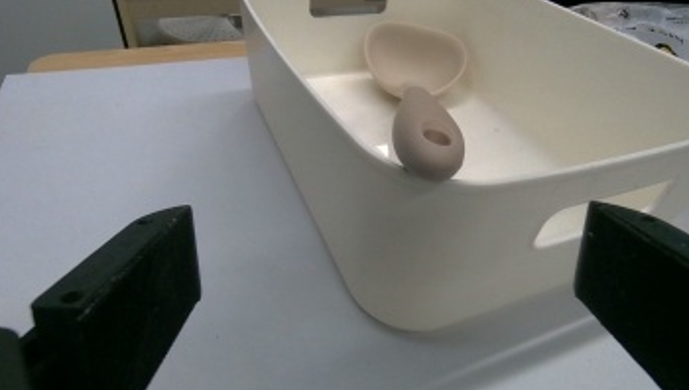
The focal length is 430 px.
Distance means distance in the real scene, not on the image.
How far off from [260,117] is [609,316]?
0.284 metres

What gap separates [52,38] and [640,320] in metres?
1.439

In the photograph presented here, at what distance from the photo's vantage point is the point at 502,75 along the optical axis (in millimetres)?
338

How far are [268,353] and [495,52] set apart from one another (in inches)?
11.22

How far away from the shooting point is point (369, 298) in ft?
0.626

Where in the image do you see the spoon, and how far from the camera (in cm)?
[426,138], 11.9 cm

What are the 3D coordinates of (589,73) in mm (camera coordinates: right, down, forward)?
(156, -77, 272)

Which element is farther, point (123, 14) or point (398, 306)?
point (123, 14)

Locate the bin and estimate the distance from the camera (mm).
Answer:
[436, 257], 152 mm

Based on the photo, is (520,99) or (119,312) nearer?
(119,312)

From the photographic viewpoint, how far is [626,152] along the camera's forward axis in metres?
0.254

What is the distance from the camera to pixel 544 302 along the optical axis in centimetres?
21.7

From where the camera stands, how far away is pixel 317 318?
0.202 metres

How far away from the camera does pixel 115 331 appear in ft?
0.210

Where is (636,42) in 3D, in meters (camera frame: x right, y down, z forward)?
(0.167, -0.087, 0.244)

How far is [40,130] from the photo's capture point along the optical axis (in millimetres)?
296

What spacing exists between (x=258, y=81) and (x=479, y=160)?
162 millimetres

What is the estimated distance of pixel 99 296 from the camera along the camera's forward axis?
61 mm

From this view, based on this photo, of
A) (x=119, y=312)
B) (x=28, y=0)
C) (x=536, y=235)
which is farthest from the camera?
(x=28, y=0)
